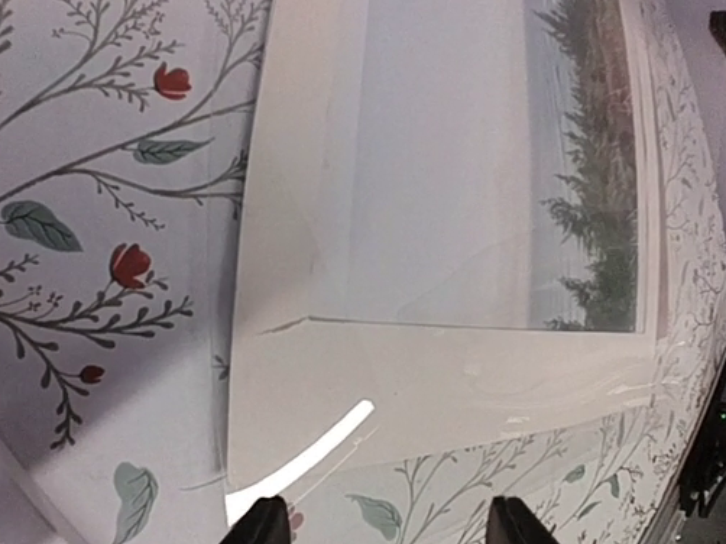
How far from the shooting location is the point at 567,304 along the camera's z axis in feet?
0.784

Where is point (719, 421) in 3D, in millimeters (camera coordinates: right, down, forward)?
(373, 159, 407)

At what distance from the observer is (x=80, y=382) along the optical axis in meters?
0.112

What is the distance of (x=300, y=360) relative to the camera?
5.92 inches

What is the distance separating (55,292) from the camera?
110 millimetres

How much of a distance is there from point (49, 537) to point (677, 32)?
2.000 feet

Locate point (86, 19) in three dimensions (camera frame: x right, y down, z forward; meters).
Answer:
(-0.078, -0.070, 0.111)

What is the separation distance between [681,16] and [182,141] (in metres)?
0.527

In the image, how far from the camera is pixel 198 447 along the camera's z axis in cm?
13.1

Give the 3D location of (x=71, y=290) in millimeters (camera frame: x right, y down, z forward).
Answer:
(-75, 5, 112)

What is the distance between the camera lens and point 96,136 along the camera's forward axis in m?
0.115

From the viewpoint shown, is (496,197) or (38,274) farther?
(496,197)

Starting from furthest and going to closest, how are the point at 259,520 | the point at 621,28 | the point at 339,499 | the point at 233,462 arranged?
the point at 621,28 > the point at 339,499 > the point at 233,462 > the point at 259,520

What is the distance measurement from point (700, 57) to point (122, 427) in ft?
1.909

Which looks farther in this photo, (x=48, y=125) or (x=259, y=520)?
(x=48, y=125)

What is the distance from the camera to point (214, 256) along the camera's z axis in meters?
0.135

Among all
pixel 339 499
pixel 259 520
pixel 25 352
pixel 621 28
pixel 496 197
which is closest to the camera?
pixel 259 520

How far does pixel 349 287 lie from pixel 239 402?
51mm

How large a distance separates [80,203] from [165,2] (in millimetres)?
65

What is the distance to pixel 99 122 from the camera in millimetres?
116

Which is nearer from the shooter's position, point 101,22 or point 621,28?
point 101,22

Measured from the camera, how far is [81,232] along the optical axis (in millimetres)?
114

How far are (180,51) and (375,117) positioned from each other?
7.1 cm
